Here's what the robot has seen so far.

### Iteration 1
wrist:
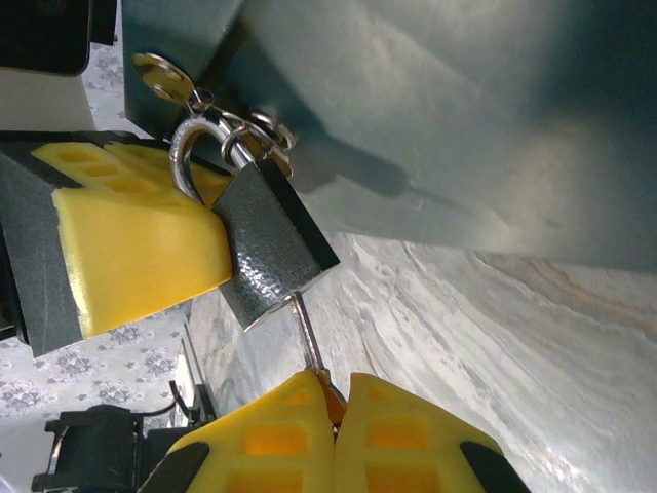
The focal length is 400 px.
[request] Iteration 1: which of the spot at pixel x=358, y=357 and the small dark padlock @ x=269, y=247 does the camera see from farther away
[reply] the spot at pixel x=358, y=357

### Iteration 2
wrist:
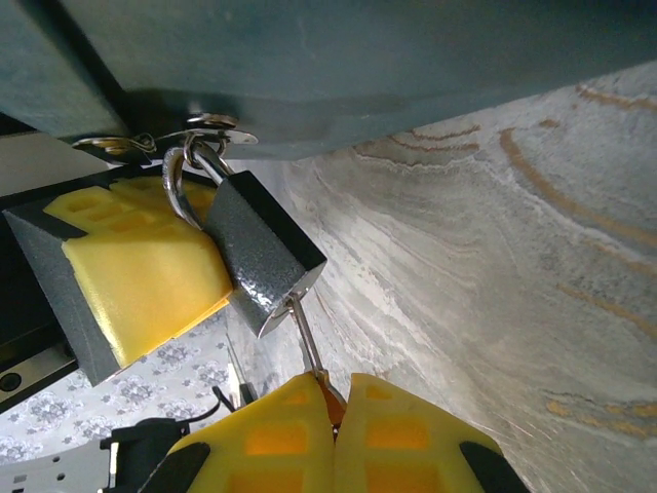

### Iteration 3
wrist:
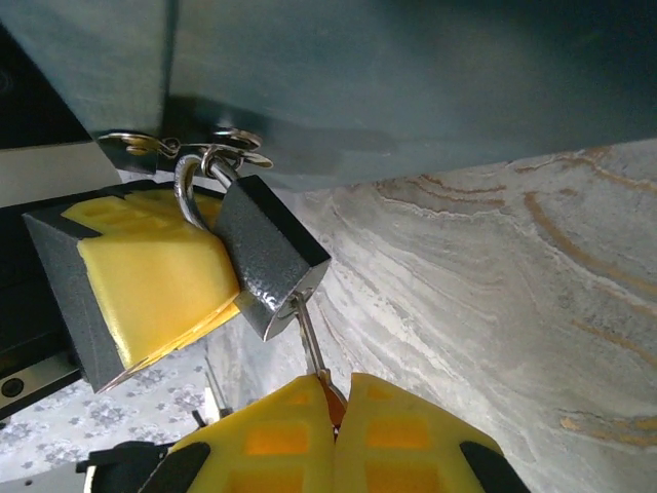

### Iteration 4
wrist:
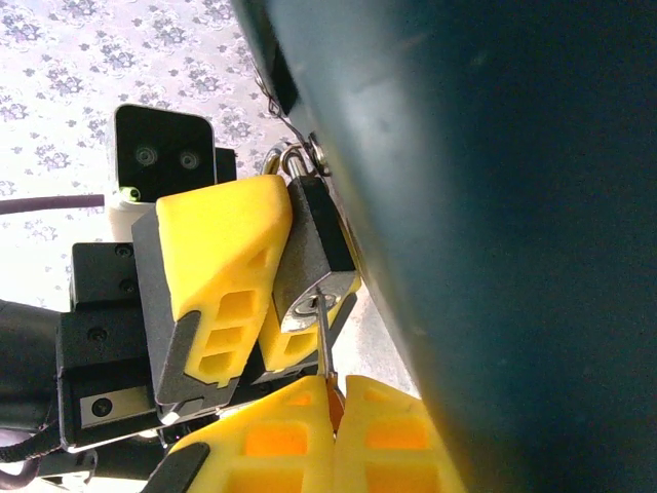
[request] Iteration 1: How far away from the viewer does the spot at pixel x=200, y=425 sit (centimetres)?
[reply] 46.1 cm
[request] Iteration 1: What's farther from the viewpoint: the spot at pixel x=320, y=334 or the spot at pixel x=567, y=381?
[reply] the spot at pixel x=320, y=334
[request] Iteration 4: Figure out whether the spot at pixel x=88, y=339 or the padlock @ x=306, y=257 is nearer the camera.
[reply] the padlock @ x=306, y=257
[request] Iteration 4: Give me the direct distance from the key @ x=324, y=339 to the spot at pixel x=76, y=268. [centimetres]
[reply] 9.8 cm
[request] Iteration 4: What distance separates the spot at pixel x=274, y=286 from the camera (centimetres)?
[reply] 10.5 cm
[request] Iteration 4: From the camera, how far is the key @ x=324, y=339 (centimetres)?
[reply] 9.8 cm
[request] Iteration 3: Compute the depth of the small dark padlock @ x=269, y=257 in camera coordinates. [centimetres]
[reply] 9.1 cm
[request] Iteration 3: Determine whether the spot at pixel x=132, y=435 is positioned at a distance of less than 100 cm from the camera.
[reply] yes
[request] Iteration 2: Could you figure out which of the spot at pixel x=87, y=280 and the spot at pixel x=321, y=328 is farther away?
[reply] the spot at pixel x=321, y=328
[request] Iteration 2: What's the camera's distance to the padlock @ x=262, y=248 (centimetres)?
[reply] 8.6 cm
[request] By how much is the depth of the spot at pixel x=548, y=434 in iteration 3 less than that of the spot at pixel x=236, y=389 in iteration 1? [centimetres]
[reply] 29.6 cm
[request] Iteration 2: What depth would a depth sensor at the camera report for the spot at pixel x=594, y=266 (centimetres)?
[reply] 6.1 cm
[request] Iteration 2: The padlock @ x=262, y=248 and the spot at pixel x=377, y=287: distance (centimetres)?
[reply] 5.6 cm
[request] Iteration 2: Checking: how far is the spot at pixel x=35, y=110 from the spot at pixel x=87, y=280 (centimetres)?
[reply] 3.8 cm
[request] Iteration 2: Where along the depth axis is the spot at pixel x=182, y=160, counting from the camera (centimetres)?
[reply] 9.8 cm
